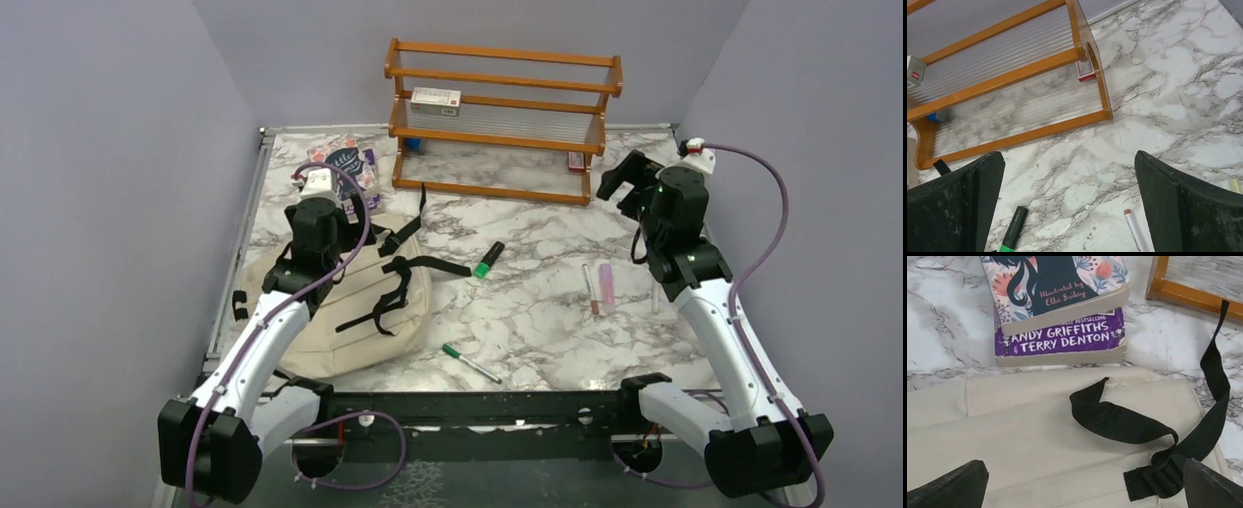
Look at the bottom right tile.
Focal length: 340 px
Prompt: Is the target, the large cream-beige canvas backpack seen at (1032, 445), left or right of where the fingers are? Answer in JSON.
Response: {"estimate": "left"}

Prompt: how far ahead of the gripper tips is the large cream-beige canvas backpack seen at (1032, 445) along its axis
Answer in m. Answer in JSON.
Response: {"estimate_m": 0.088}

